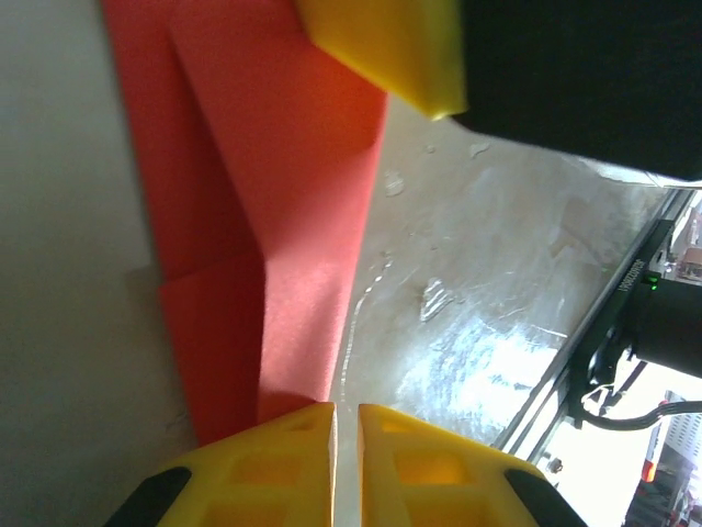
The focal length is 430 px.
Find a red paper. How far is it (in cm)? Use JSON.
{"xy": [274, 198], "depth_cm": 6.9}
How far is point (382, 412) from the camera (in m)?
0.09
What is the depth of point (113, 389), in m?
0.07
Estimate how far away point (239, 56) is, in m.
0.06
